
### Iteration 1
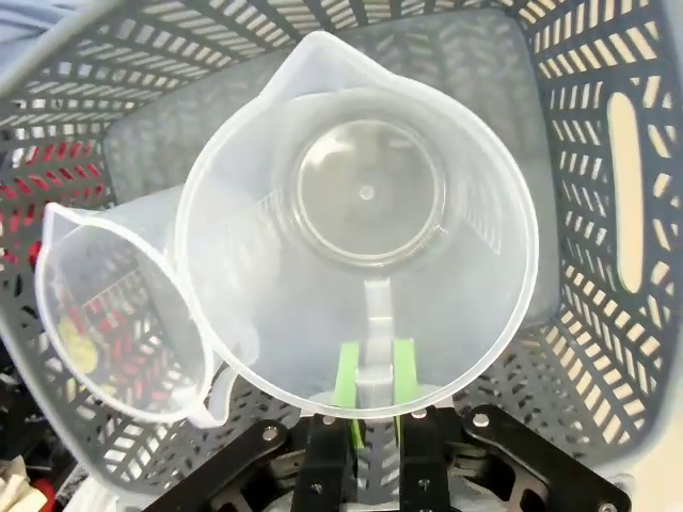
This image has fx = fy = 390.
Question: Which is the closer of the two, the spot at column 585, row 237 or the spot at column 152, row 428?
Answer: The spot at column 585, row 237


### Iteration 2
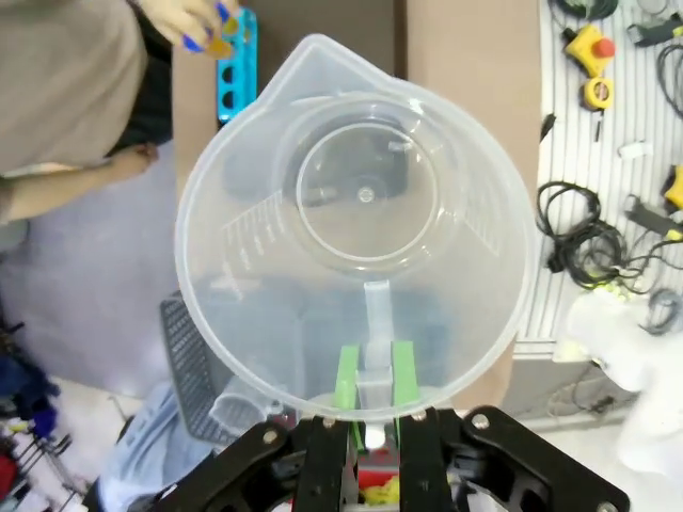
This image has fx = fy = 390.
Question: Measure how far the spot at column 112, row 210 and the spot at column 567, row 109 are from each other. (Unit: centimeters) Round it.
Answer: 185 cm

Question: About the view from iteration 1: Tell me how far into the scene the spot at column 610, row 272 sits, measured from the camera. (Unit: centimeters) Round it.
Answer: 15 cm

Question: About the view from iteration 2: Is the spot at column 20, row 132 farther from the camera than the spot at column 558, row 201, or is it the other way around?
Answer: The spot at column 558, row 201

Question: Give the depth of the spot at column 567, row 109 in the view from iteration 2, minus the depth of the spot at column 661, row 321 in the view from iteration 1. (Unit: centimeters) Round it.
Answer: 52 cm

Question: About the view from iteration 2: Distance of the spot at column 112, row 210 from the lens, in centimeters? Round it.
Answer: 163 cm

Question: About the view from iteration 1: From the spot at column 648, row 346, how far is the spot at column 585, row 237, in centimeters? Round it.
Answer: 7 cm

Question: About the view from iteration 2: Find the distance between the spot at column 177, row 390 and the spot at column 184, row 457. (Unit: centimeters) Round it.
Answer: 106 cm

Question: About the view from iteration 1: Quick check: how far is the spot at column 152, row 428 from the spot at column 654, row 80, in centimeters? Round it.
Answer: 31 cm

